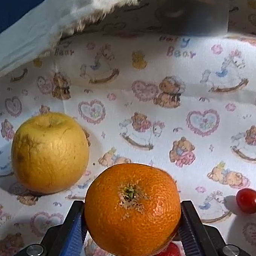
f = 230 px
At what distance from the camera does the spot at pixel (151,163) appear? No need to be exact.
approx. 270 millimeters
What depth does the camera see the spot at pixel (22,54) at? No need to be exact.
approx. 200 millimeters
Is the spot at pixel (226,225) out past 400 millimeters from the camera?
no
